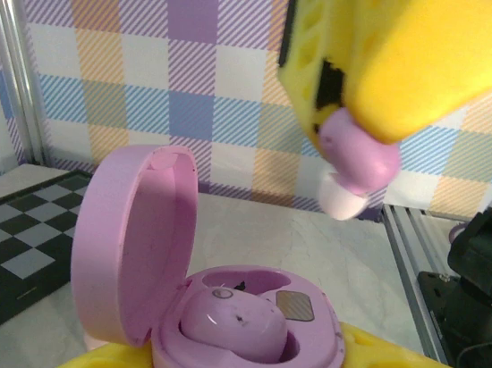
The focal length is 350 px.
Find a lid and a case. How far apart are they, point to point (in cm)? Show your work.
Lid: at (136, 242), depth ≈ 7.4 cm
Case: at (243, 358), depth ≈ 6.1 cm
Offset across the image ≈ 3.0 cm
Depth offset = 7.4 − 6.1 = 1.3 cm
Straight-line distance = √(offset across the image² + depth offset²) = √(3.0² + 1.3²) = 3.3 cm
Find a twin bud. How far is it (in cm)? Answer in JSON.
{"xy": [234, 324], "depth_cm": 6.3}
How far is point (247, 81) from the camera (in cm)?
63.0
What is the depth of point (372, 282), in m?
0.486
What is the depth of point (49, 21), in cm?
63.2
